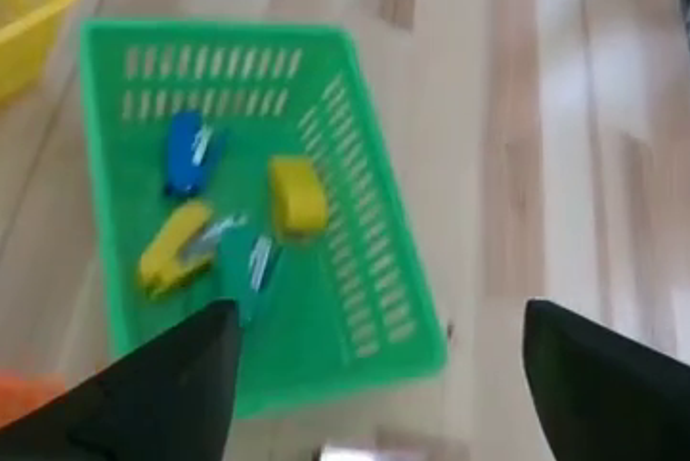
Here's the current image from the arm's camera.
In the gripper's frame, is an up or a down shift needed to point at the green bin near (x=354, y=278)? Down.
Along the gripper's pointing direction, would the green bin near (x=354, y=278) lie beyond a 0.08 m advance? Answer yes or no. Yes.
